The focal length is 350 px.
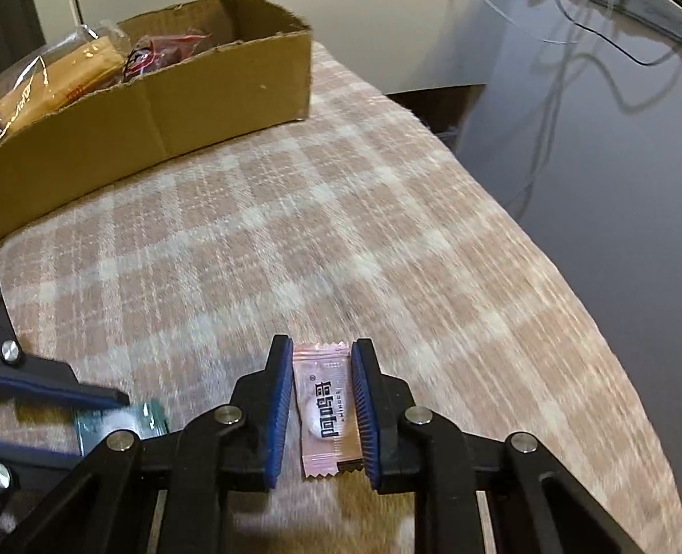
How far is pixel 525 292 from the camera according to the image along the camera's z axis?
153 mm

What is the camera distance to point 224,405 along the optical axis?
0.08m

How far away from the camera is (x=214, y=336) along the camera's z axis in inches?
5.17

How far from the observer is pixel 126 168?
170 mm

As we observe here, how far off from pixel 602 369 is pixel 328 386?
0.437 ft

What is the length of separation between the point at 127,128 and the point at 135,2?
8.83 inches

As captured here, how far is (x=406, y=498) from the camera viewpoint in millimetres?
104

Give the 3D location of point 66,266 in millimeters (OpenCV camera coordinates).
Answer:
(-140, -4, 140)

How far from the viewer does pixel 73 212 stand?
0.16 metres

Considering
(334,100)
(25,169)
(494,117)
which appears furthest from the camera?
(494,117)

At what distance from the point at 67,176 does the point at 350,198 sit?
0.16m

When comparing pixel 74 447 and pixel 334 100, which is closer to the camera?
pixel 74 447

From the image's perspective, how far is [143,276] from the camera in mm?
143

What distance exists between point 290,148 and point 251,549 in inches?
7.89

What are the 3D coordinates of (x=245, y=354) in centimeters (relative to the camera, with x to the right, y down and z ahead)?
(-3.6, 3.0, 12.9)

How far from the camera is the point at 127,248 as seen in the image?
150 millimetres

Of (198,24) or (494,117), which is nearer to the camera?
(198,24)

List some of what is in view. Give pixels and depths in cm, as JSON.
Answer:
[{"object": "green candy", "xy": [118, 421], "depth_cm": 10.3}, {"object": "pink candy sachet", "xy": [326, 406], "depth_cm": 11.5}, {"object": "cardboard box", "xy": [132, 127], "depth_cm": 15.0}, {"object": "cloth-covered table", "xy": [258, 241], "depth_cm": 15.8}]
